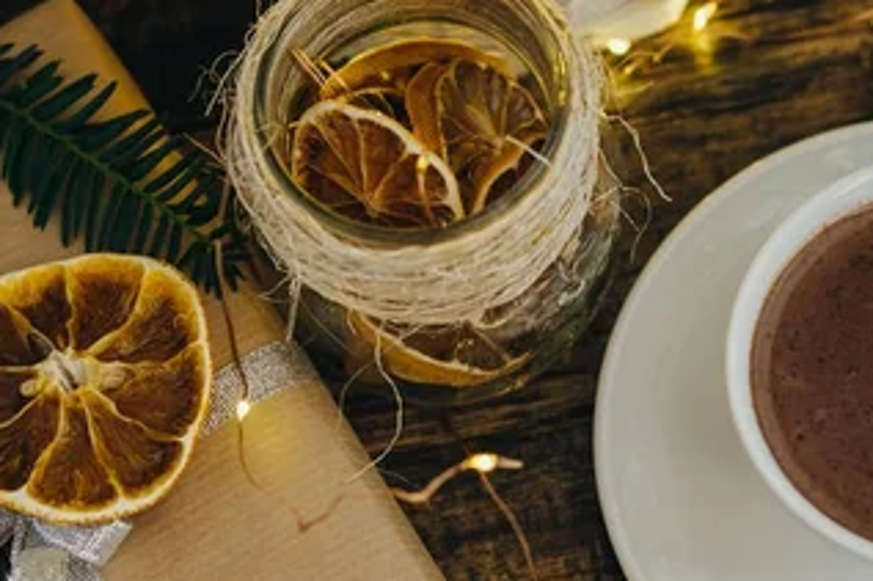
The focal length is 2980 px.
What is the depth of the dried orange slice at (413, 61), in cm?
63.8
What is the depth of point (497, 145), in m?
0.63
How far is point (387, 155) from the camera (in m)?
0.62
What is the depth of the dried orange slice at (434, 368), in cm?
66.7
